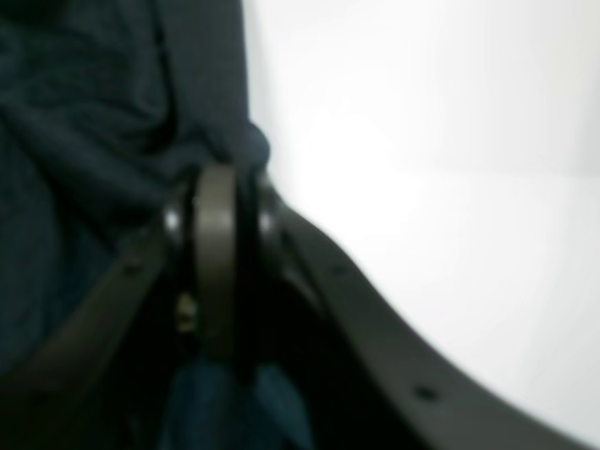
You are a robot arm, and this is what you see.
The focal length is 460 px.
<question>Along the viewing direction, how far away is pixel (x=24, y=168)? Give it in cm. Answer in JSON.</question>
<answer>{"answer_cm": 12.8}</answer>
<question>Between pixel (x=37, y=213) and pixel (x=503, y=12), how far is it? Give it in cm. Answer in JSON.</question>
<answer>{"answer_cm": 20.4}</answer>
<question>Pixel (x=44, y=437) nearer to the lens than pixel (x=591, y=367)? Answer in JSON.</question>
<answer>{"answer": true}</answer>
